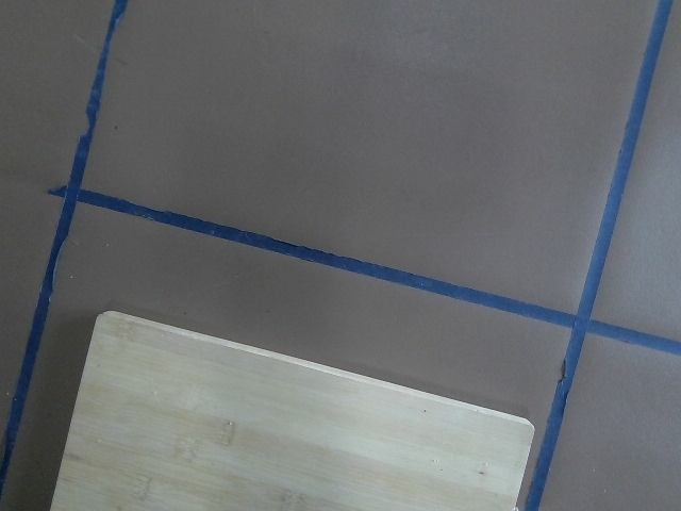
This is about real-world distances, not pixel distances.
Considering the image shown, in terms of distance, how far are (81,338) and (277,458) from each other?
17.9 centimetres

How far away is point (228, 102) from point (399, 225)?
164 mm

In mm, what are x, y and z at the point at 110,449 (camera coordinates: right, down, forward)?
(-173, 146, 367)

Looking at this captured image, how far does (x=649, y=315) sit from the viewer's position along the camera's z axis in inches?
14.74

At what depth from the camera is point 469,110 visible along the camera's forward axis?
1.240 feet

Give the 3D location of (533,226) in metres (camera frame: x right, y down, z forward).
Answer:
(0.147, -0.021, 0.376)

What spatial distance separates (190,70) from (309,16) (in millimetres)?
101

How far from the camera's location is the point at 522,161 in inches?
14.83

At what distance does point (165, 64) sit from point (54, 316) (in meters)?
0.216

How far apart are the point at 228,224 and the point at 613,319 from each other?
305mm

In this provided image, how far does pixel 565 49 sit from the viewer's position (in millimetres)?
376

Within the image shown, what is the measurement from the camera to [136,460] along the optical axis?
367 mm

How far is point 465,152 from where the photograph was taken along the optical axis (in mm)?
378

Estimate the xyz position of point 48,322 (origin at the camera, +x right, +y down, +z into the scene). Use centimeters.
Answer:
(-23.0, 5.3, 38.5)

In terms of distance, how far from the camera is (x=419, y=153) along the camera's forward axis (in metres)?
0.379

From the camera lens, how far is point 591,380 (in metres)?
0.375

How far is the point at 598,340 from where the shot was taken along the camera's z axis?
0.375 metres

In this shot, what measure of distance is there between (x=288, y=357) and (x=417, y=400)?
0.101 m
